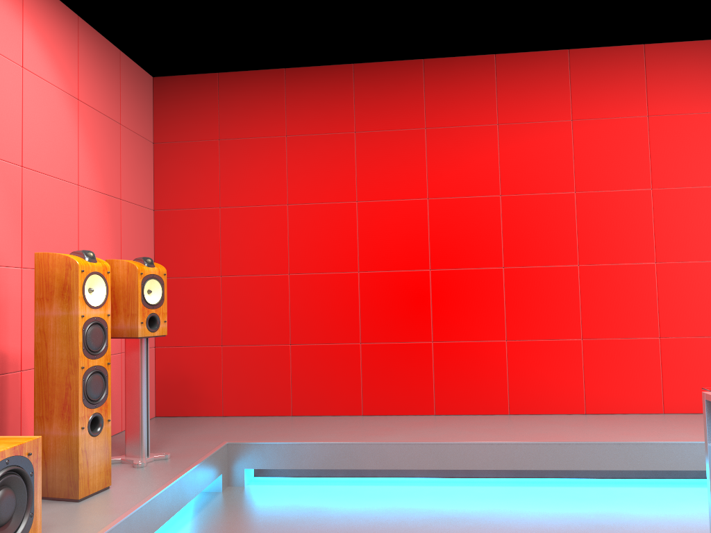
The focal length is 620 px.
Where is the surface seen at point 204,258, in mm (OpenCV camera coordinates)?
(-1093, -58, 4458)

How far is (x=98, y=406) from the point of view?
2661mm

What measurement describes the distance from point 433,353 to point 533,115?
179 centimetres

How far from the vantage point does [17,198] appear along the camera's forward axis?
118 inches

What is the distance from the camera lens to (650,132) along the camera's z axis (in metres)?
4.17

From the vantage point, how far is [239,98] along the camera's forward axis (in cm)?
449

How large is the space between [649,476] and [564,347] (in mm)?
960

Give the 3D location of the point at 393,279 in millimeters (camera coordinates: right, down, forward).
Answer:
(264, 90, 4303)

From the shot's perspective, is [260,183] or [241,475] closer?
[241,475]

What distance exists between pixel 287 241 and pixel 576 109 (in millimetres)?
2204

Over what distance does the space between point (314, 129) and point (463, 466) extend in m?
2.49

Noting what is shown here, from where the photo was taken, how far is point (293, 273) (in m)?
4.38

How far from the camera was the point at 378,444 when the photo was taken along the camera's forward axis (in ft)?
11.4

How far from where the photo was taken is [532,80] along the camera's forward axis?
4273 millimetres

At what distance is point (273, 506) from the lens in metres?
3.18

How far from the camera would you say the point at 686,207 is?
4117 millimetres

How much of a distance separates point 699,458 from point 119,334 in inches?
123

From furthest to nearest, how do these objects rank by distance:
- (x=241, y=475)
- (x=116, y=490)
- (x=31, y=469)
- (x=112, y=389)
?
(x=112, y=389), (x=241, y=475), (x=116, y=490), (x=31, y=469)

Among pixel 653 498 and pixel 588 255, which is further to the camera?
pixel 588 255

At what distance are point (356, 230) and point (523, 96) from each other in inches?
58.7

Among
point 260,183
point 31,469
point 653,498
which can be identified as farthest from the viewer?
point 260,183

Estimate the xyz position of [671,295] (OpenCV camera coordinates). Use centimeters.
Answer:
(210, 19, 410)

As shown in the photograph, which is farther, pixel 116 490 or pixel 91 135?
pixel 91 135
